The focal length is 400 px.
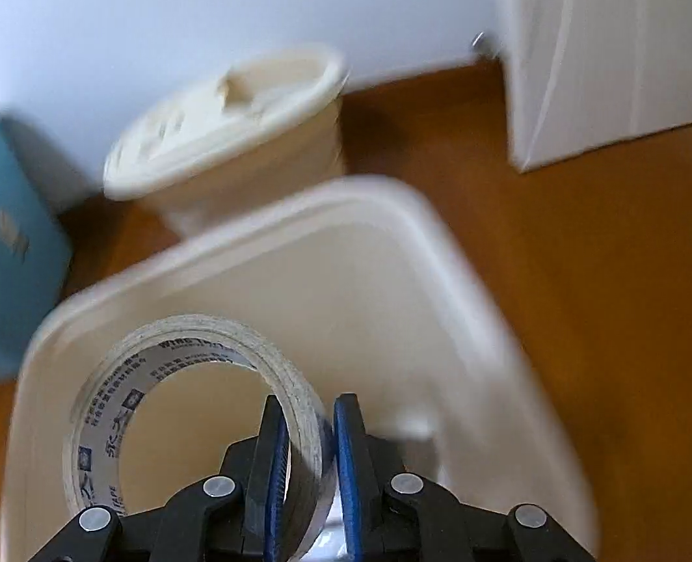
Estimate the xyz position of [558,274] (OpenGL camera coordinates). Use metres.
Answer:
(0.260, 0.012, -0.446)

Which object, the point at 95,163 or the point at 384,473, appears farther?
the point at 95,163

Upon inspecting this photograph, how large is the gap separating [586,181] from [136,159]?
64.6 centimetres

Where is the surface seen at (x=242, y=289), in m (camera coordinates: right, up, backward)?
(-0.048, -0.004, -0.185)

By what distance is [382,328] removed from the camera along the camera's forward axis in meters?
0.213

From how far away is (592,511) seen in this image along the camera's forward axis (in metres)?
0.275

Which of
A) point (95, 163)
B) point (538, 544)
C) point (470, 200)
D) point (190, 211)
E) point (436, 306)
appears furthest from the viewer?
point (95, 163)

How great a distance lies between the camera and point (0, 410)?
1.711 feet

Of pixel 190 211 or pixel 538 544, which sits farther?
pixel 190 211

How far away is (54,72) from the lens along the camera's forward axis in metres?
0.515

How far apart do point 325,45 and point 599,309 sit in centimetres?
58.9

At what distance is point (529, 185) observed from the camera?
0.551 meters

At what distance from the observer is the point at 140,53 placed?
1.811 ft

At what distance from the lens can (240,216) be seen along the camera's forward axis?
503mm

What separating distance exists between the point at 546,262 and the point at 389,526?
0.466m

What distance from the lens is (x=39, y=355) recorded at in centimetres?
17.2

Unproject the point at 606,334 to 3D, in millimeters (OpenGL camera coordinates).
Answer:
(293, -53, -382)

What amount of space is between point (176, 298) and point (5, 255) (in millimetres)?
618

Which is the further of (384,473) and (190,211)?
(190,211)

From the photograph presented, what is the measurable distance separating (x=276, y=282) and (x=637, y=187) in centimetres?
60.3

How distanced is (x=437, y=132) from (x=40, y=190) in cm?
82.7

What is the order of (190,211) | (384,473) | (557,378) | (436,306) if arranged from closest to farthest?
(384,473), (436,306), (557,378), (190,211)

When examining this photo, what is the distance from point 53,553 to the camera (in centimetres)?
4.6
